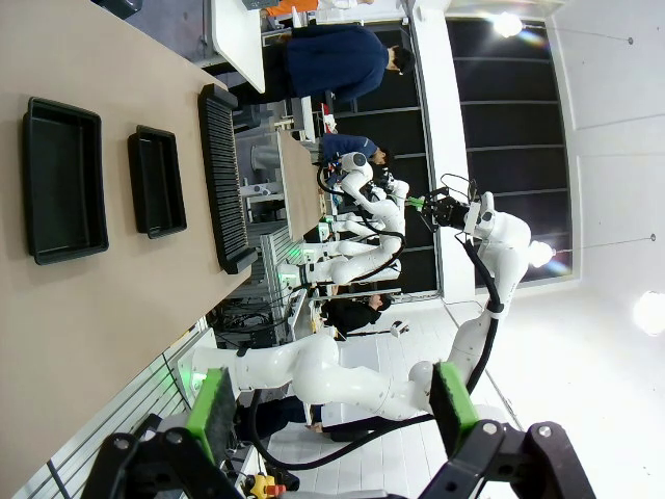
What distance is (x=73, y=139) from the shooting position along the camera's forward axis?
0.402 metres

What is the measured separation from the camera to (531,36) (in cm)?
441.6

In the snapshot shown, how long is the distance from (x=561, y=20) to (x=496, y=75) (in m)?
1.411

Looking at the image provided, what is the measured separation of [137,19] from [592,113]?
512.2cm

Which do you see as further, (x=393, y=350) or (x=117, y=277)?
(x=393, y=350)

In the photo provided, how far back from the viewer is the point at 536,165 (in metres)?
4.857

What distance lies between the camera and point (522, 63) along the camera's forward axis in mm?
4551

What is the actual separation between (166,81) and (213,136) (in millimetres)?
219

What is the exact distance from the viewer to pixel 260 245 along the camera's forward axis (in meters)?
1.912

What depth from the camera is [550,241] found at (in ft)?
16.620

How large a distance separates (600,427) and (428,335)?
2.431m

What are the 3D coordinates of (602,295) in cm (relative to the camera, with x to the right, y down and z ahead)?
(363.6, 55.6, 414.6)

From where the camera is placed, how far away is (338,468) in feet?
8.055

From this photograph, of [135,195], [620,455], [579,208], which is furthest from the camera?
[579,208]

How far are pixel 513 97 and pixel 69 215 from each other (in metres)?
5.676

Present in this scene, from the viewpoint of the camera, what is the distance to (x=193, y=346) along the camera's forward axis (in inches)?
37.90

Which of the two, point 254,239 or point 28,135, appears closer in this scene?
point 28,135

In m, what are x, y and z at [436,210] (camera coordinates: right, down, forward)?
(0.270, -0.115, 0.949)

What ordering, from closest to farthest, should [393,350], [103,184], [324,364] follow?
[103,184], [324,364], [393,350]

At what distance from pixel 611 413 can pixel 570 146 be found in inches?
150.77

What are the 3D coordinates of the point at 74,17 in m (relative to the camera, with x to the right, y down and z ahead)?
(-0.372, -0.341, 0.365)

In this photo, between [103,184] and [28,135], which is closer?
[28,135]

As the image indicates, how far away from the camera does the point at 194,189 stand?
805mm
